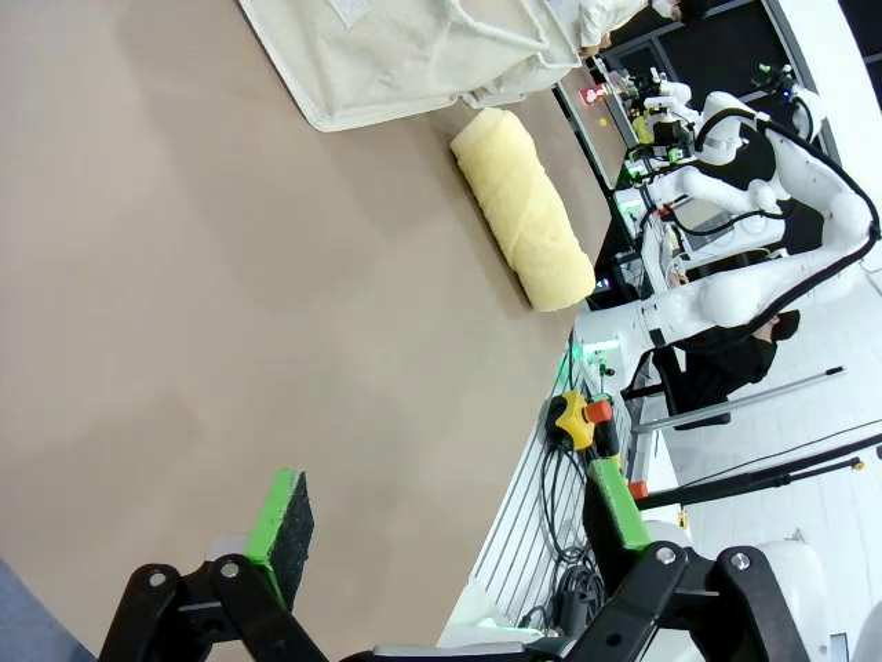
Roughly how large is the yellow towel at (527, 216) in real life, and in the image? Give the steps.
Actual size ≈ 21.6 cm
Endpoints: (477, 116), (571, 304)
Apparent size = √((571 − 477)² + (304 − 116)²) = 210 px
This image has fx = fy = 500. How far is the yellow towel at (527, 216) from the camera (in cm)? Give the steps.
Distance from the camera = focal length × actual size / apparent size = 500 × 21.6 / 210 = 51.4 cm
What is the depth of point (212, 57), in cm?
26.9
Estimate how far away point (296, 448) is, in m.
0.254
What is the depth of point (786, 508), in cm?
180.5
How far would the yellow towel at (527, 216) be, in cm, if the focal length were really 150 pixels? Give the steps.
Distance from the camera = focal length × actual size / apparent size = 150 × 21.6 / 210 = 15.4 cm
